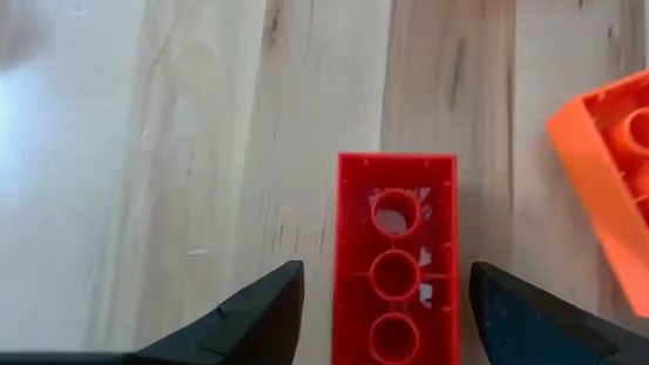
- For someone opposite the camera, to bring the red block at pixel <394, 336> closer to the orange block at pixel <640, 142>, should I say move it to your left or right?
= left
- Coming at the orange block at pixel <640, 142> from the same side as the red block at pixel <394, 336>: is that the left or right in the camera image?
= left
